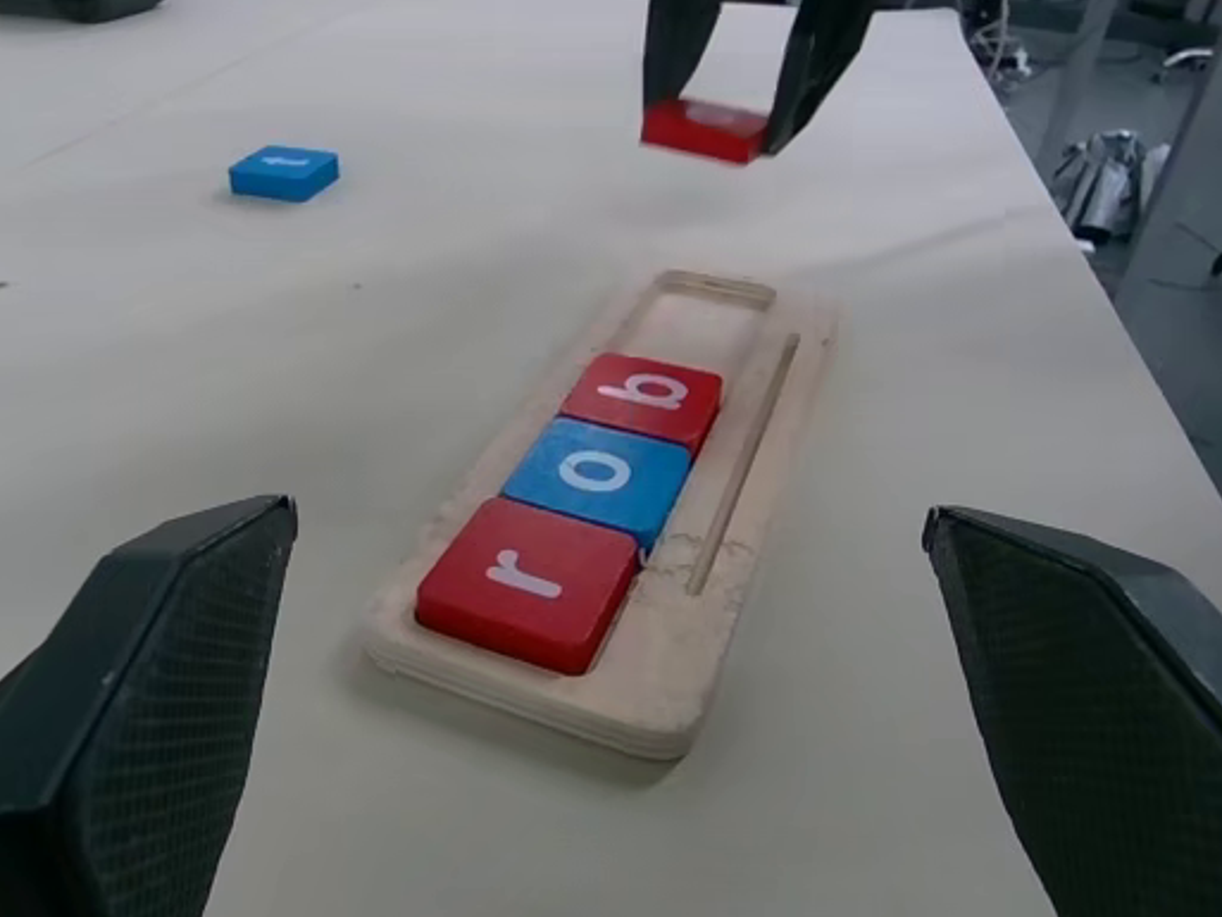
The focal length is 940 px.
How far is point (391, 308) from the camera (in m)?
0.254
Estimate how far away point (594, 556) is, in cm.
15.7
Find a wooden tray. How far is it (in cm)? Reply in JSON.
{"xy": [639, 703], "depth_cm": 13.8}
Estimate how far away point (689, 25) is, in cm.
26.2
